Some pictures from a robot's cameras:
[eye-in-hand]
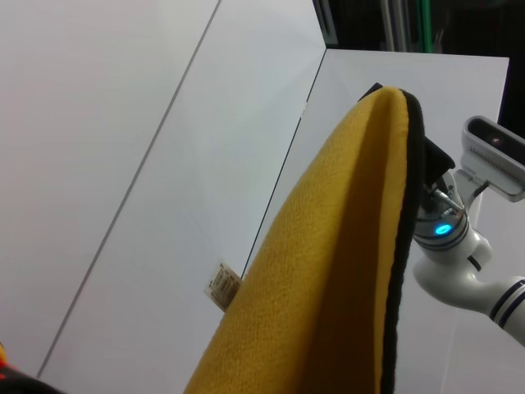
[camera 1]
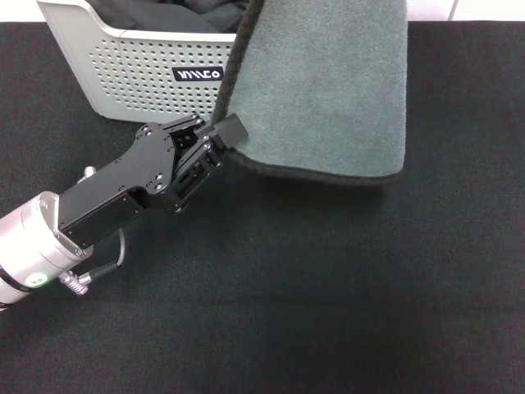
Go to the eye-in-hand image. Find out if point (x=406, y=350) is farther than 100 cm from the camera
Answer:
Nope.
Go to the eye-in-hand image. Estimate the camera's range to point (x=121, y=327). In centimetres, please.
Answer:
70.7
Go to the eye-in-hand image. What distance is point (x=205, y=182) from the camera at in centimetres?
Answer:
84.3
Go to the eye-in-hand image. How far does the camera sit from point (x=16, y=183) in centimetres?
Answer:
53.0
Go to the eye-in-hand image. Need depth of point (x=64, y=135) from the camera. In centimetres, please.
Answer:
57.4
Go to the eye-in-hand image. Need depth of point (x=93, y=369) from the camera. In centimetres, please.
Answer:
67.1
